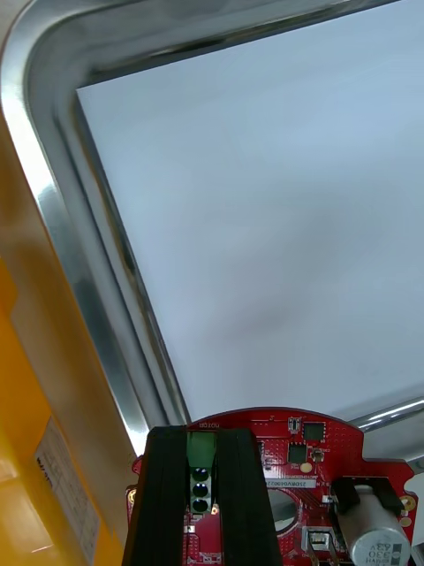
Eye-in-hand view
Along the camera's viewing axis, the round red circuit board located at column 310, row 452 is 11 centimetres out.
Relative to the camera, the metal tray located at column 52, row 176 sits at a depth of 13 centimetres.
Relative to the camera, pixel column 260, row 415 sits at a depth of 11 centimetres.
